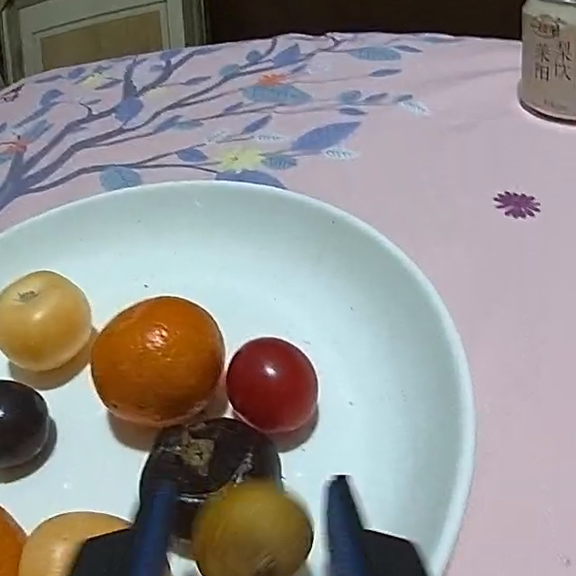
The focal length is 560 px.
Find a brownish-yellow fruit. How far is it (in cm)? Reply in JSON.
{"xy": [254, 533], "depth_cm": 12.8}
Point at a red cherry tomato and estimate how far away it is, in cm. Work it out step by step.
Position in the image: (269, 376)
Opposite edges: (226, 385), (317, 385)
Size in pixels = 317 - 226 = 91 px
Actual size ≈ 2.8 cm
Distance = focal length × actual size / size in pixels = 560 × 2.8 / 91 = 17.2 cm
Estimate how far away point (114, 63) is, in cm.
57.5
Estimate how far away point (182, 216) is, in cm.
25.9
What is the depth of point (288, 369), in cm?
17.3
